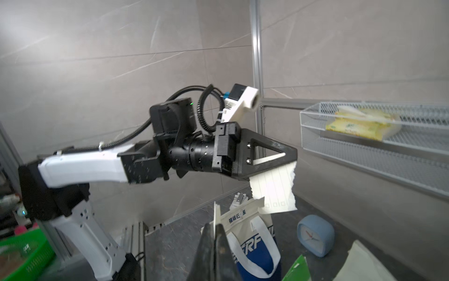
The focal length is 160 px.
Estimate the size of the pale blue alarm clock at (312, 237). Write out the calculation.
Real size ≈ 11.0 cm
Edge pixels: (305, 247), (326, 221)
Apparent size = √((326 - 305)² + (247 - 221)²) = 33 px
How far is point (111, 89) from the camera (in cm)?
59.6
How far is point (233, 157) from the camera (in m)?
0.21
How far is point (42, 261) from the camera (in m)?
0.59
